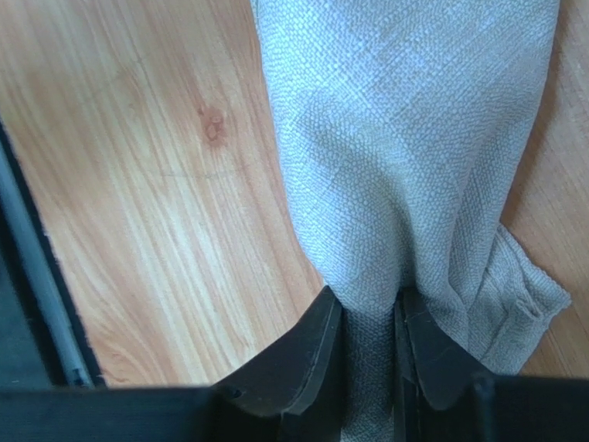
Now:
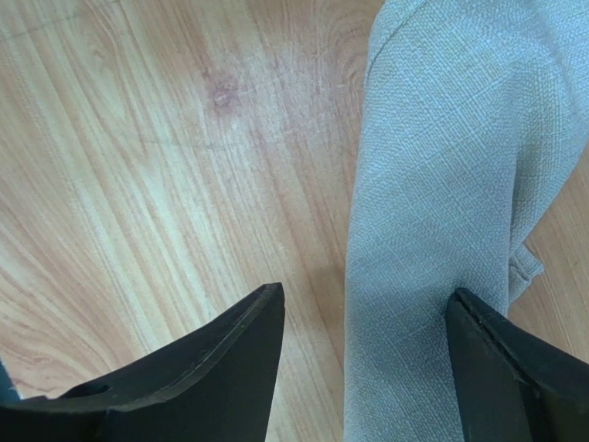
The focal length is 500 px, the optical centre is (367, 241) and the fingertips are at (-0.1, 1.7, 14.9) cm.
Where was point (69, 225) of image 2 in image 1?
[124, 247]
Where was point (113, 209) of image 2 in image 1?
[149, 234]
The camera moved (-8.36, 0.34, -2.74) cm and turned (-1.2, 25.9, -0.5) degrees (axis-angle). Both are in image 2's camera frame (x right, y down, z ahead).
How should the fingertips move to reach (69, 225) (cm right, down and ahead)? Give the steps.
Match in image 1: (124, 247)
Lens distortion: small
With the camera's turn undone = (124, 247) rotated by (1.2, -25.9, 0.5) degrees = (-269, 232)
Parallax in x = -269 - 69 = -338 px
Pixels from centre = -269 - 367 = -636 px
Depth = (focal length * move right - pixels from centre * move ahead) / parallax = (500 * (-8.36) - (-636) * (-2.74)) / (-338) = (-4180 - 1742.64) / (-338) = -5922.64 / (-338) = 17.5 cm
Right of the camera = (x - centre x) * depth / focal length = (69 - 367) * 17.5 / 500 = -10.4 cm
Down from the camera = (y - centre y) * depth / focal length = (225 - 241) * 17.5 / 500 = -0.6 cm
From the fingertips = (right, down, depth) - fingertips = (-10.4, -0.6, 17.5) - (-0.1, 1.7, 14.9) = (-10.3, -2.3, 2.6) cm
Between the fingers? no
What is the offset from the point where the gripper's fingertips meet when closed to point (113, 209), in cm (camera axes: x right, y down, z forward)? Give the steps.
Match in image 1: (149, 234)
Lens distortion: small
With the camera's turn undone = (149, 234) rotated by (1.2, -25.9, 0.5) degrees = (-218, 214)
Parallax in x = -218 - 113 = -331 px
Pixels from centre = -218 - 367 = -585 px
Depth = (focal length * move right - pixels from centre * move ahead) / parallax = (500 * (-8.36) - (-585) * (-2.74)) / (-331) = (-4180 - 1602.9) / (-331) = -5782.9 / (-331) = 17.5 cm
Right of the camera = (x - centre x) * depth / focal length = (113 - 367) * 17.5 / 500 = -8.9 cm
Down from the camera = (y - centre y) * depth / focal length = (209 - 241) * 17.5 / 500 = -1.1 cm
From the fingertips = (right, down, depth) - fingertips = (-8.9, -1.1, 17.5) - (-0.1, 1.7, 14.9) = (-8.8, -2.8, 2.6) cm
Between the fingers? no
